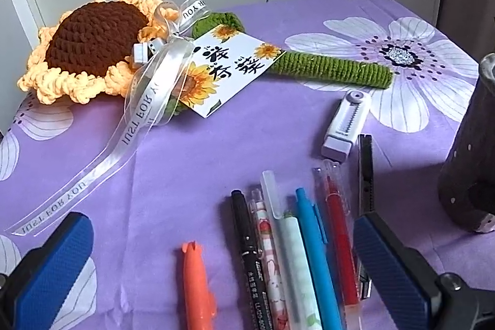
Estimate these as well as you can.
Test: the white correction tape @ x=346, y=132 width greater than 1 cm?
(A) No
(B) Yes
(B)
